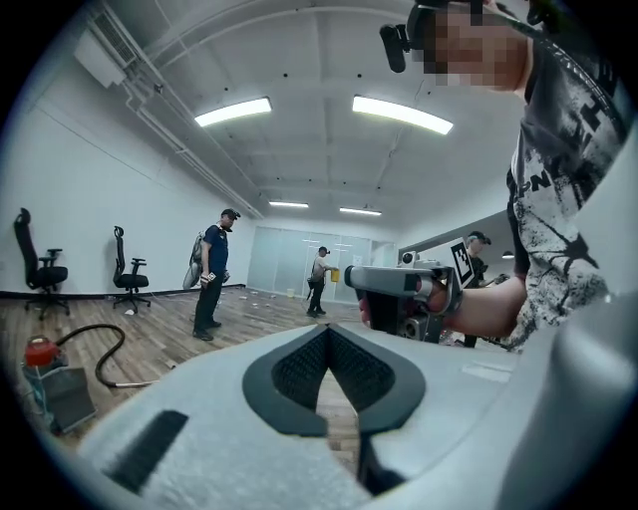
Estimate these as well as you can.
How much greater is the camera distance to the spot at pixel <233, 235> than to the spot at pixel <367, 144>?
~168 cm
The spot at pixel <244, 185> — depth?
~422 cm
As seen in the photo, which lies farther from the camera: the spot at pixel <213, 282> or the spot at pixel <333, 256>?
The spot at pixel <333, 256>
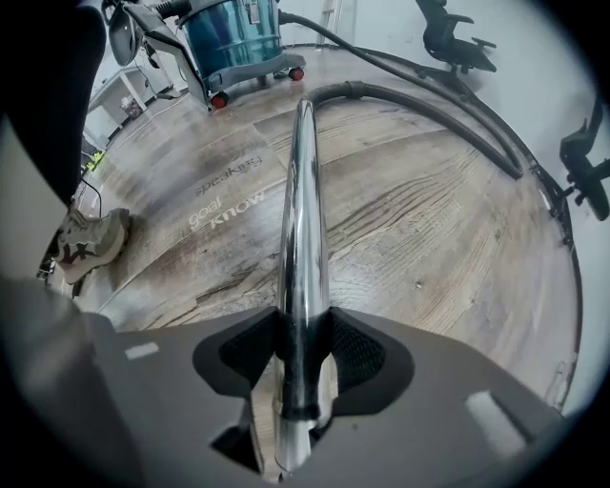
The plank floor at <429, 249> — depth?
~15 cm
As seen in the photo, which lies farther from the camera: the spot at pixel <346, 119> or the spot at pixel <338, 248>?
The spot at pixel <346, 119>
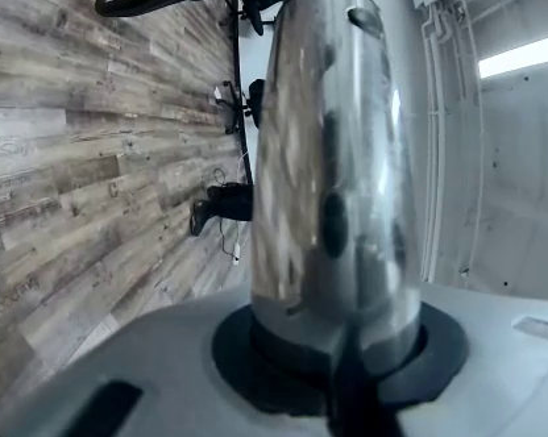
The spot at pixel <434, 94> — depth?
~172 cm
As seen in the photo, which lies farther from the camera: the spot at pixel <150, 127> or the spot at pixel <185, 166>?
The spot at pixel <185, 166>
